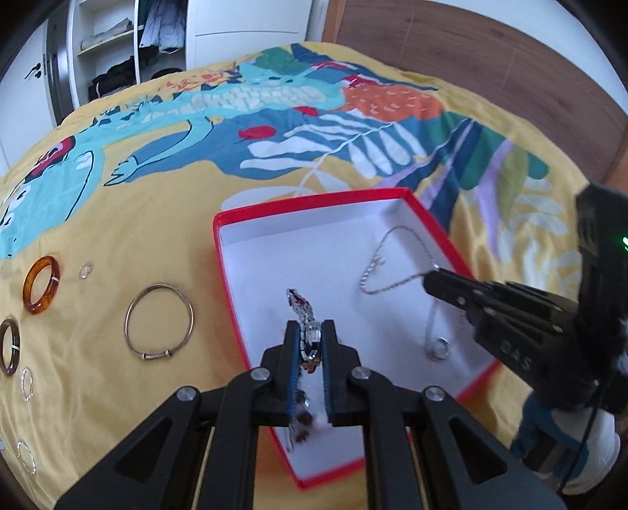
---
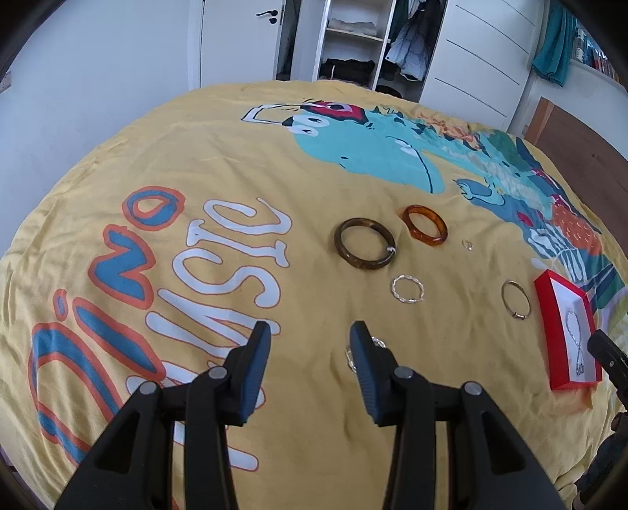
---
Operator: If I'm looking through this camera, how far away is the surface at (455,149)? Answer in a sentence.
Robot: It's 23.1 inches away.
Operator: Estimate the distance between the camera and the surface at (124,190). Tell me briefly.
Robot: About 11.2 inches from the camera.
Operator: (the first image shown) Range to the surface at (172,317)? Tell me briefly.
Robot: Depth: 6.7 inches.
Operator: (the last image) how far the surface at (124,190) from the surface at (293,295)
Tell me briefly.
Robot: Just about 12.7 inches.
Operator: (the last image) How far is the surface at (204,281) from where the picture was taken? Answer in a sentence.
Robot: Its depth is about 8.4 inches.
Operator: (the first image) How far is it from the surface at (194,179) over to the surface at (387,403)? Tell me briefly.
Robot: About 11.5 inches apart.
